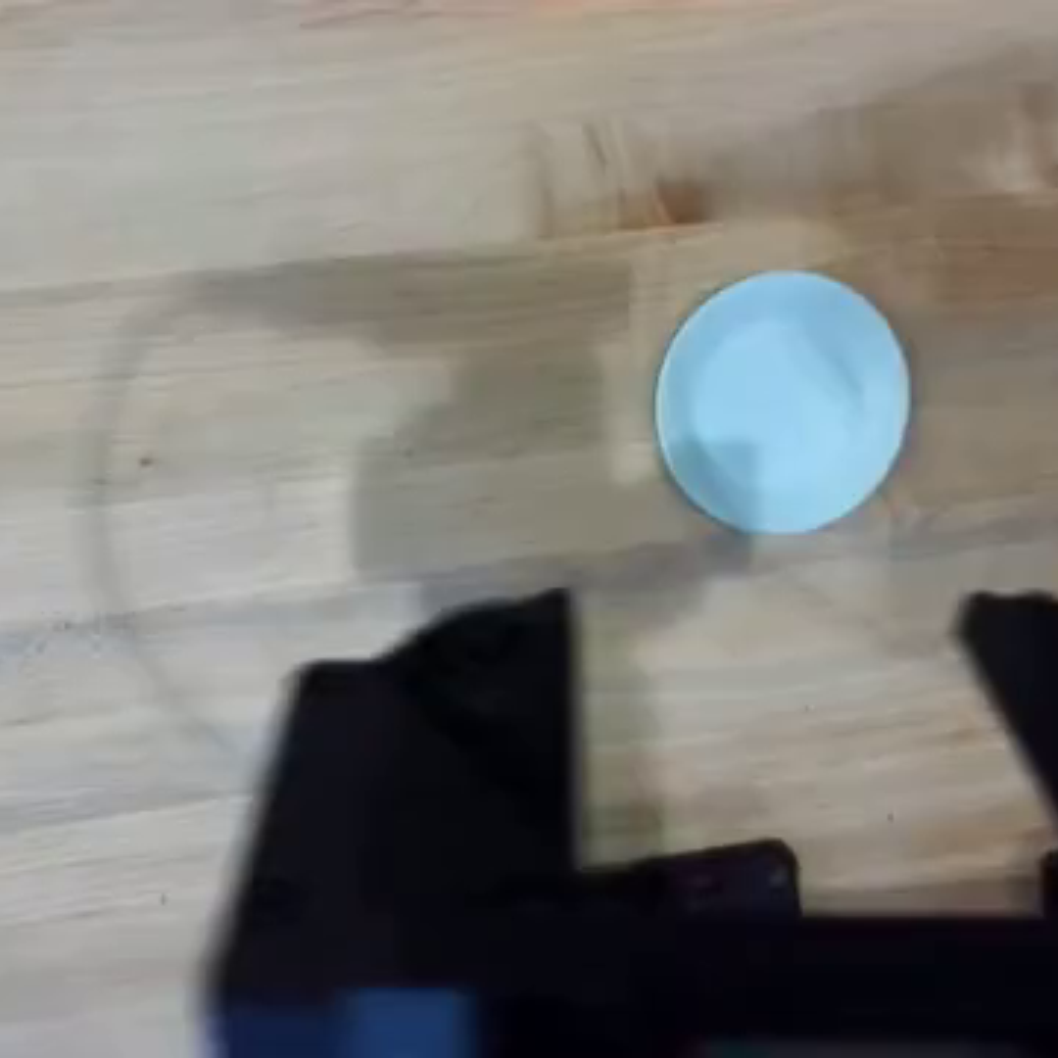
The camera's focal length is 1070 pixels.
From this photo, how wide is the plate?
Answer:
Approximately 4.5 inches.
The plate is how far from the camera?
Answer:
Approximately 18.7 inches.
